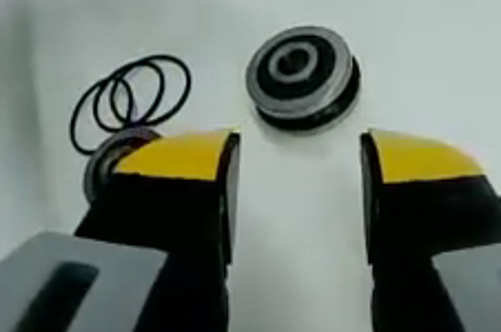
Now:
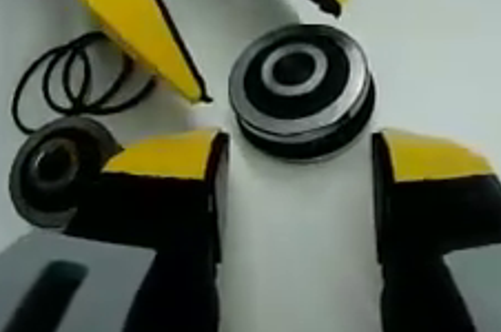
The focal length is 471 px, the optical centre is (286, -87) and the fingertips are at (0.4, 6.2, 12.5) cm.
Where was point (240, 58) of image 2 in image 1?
[252, 59]
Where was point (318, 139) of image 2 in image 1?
[319, 112]
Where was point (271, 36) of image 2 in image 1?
[274, 39]
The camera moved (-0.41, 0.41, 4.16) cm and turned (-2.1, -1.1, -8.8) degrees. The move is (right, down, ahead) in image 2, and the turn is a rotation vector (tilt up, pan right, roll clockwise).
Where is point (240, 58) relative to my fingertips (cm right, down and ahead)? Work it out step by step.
Match in image 1: (252, 59)
Lens distortion: small
Corrected for the turn = (252, 59) rotated by (2.1, 1.1, 8.8) degrees = (241, 34)
Parallax in y = 34 - 58 = -24 px
Pixels from centre = 34 - (-87) = 121 px
Depth = (focal length · move down - pixels from centre · move ahead) / parallax = (471 · 0.41 - 121 · 4.16) / (-24) = (193.11 - 503.36) / (-24) = -310.25 / (-24) = 12.9 cm
Right of the camera = (x - centre x) · depth / focal length = (240 - 286) · 12.9 / 471 = -1.3 cm
Down from the camera = (y - centre y) · depth / focal length = (58 - (-87)) · 12.9 / 471 = 4.0 cm
From the fingertips = (right, down, depth) - fingertips = (-1.3, 4.0, 12.9) - (0.4, 6.2, 12.5) = (-1.7, -2.2, 0.4) cm
If I closed now, would that point be between the fingertips? no
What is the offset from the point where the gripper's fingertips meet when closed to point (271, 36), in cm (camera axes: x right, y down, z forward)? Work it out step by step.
Match in image 1: (274, 39)
Lens distortion: small
Corrected for the turn = (274, 39) rotated by (2.1, 1.1, 8.8) degrees = (265, 18)
Parallax in y = 18 - 36 = -18 px
Pixels from centre = 18 - (-87) = 105 px
Depth = (focal length · move down - pixels from centre · move ahead) / parallax = (471 · 0.41 - 105 · 4.16) / (-18) = (193.11 - 436.8) / (-18) = -243.69 / (-18) = 13.5 cm
Right of the camera = (x - centre x) · depth / focal length = (271 - 286) · 13.5 / 471 = -0.4 cm
Down from the camera = (y - centre y) · depth / focal length = (36 - (-87)) · 13.5 / 471 = 3.5 cm
From the fingertips = (right, down, depth) - fingertips = (-0.4, 3.5, 13.5) - (0.4, 6.2, 12.5) = (-0.8, -2.7, 1.0) cm
If I closed now, would that point be between the fingertips? no
